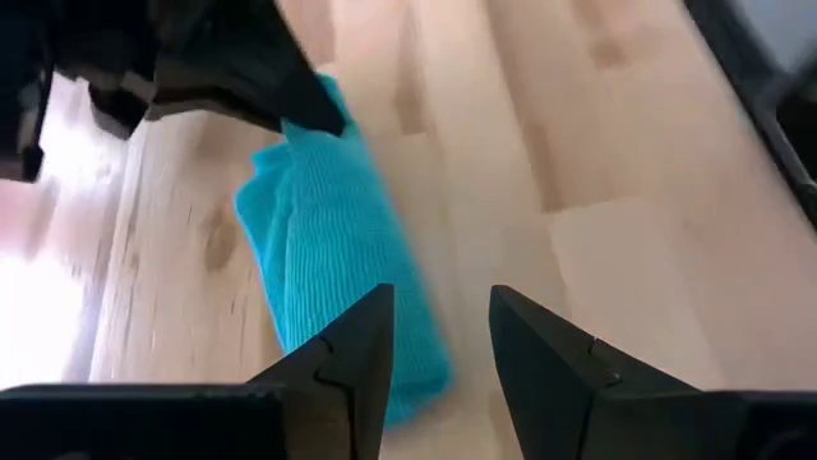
Hey, is the teal microfiber towel at pixel (x=313, y=203) within 17 cm of your fingertips right now? Answer in JSON. -> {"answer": true}
